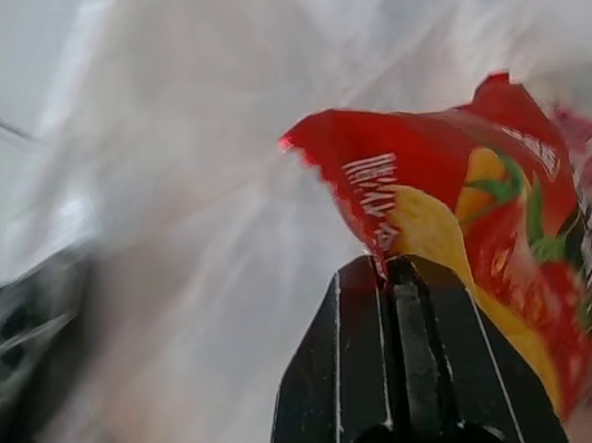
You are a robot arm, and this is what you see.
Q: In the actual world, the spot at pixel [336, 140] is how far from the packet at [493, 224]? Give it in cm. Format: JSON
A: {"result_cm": 5.0}
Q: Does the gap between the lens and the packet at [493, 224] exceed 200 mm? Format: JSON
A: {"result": false}
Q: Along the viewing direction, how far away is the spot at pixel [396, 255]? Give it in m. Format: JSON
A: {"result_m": 0.093}
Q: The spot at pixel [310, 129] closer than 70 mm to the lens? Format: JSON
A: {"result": false}
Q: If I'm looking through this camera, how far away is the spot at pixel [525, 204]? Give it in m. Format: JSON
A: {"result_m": 0.137}
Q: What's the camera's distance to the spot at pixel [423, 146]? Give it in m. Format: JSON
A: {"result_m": 0.110}
